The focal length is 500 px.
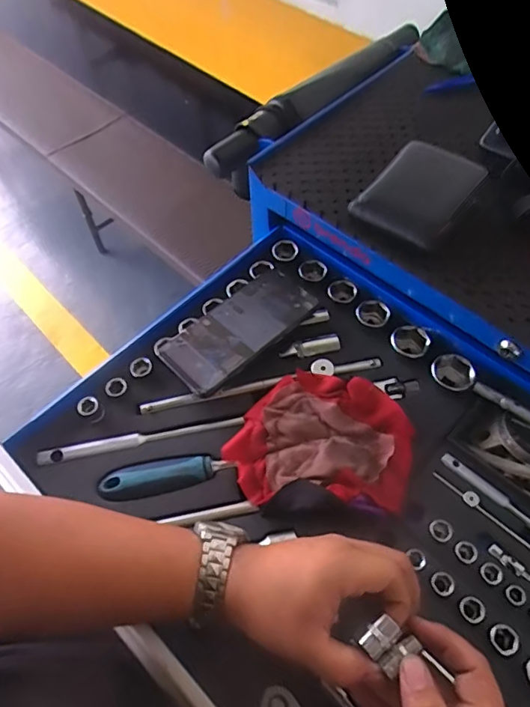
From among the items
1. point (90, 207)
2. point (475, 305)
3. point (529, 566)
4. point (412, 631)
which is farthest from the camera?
point (90, 207)

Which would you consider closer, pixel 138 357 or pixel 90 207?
pixel 138 357

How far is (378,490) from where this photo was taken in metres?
0.436

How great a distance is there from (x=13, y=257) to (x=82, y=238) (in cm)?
29.3

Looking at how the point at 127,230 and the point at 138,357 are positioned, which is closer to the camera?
the point at 138,357

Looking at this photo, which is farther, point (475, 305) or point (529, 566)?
point (475, 305)

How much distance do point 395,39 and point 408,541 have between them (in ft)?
2.339

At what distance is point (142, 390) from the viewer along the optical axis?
504 mm

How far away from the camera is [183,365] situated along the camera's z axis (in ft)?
1.599

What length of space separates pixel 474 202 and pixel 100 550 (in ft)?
1.509

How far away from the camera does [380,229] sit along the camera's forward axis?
498 millimetres

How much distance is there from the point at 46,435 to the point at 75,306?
1.399m

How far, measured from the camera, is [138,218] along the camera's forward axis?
1.430 m

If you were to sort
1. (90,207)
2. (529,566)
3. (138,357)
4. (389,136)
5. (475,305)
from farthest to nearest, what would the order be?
(90,207), (389,136), (138,357), (475,305), (529,566)

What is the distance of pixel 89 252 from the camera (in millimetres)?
1750

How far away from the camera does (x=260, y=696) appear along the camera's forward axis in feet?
1.201

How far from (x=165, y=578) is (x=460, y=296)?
13.61 inches

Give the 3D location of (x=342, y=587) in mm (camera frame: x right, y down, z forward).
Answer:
(50, 150, 320)

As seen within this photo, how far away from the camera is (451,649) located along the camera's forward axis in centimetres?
31.2

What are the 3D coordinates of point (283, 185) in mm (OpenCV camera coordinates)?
(20, -181, 540)

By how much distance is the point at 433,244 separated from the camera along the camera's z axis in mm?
489

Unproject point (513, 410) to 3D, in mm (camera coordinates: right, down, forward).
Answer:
(230, 53, 463)

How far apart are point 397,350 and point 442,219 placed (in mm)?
135
